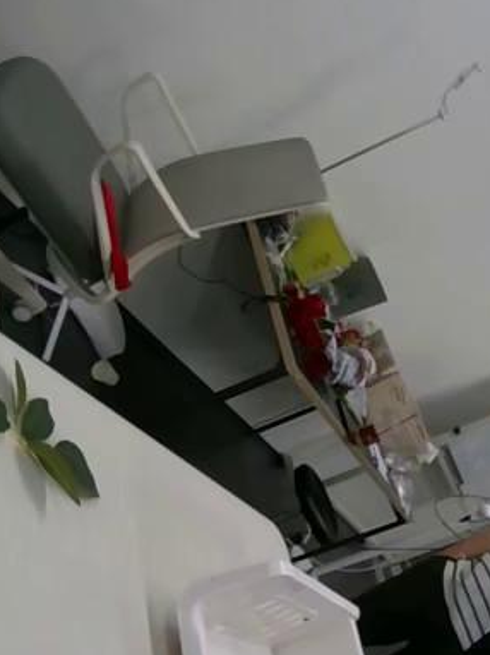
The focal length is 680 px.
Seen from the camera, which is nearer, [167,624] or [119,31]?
[167,624]

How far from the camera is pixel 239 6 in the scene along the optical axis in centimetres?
194.8

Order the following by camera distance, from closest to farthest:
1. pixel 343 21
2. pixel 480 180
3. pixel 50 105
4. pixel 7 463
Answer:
pixel 7 463 → pixel 50 105 → pixel 343 21 → pixel 480 180

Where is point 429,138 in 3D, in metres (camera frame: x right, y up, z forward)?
(0.644, 0.655, 2.383)

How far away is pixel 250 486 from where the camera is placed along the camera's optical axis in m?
3.357

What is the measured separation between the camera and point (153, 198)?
5.592 ft

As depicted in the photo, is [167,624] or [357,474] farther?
[357,474]

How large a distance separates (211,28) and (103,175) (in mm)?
593

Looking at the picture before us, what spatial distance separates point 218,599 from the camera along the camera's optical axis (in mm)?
593

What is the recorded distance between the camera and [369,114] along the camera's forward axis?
89.31 inches

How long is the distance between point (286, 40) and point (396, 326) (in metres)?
1.477

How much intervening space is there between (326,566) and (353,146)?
2177 mm

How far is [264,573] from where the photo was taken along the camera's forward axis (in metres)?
0.591

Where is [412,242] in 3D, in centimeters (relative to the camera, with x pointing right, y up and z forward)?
(67.7, 33.9, 273.4)

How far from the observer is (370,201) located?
2.541m

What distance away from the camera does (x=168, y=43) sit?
199.0 centimetres

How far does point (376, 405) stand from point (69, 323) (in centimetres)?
129.9

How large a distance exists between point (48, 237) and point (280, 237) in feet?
3.384

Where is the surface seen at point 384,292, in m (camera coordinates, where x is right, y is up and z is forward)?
(0.575, 0.140, 2.765)

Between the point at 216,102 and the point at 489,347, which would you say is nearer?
the point at 216,102

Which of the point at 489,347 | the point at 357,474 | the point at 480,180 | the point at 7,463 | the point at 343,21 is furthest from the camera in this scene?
the point at 357,474

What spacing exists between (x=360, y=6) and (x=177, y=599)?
185.4 cm

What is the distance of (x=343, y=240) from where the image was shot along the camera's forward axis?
8.723ft
